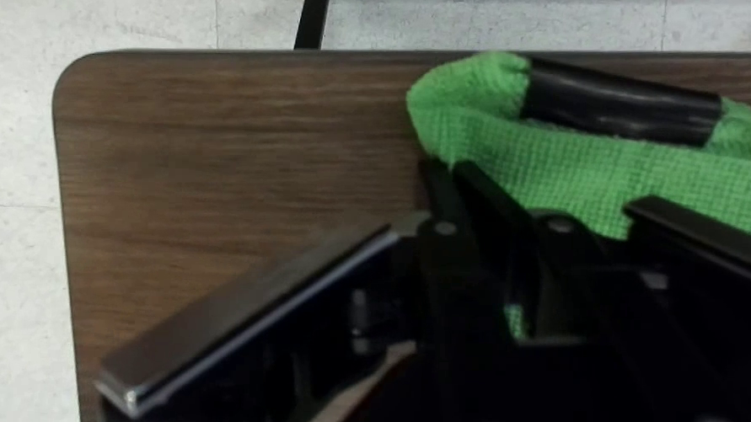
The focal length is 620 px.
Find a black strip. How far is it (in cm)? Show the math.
Pixel: (595, 102)
Edge pixels: (616, 136), (628, 78)
Size in the image = √((628 - 616)² + (136 - 78)²) = 59 px
True size ≈ 1.5 cm
Depth = focal length × true size / size in the image = 620 × 1.5 / 59 = 15.8 cm
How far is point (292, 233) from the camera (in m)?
0.18
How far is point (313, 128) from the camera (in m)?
0.17
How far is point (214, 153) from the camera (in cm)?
17.9
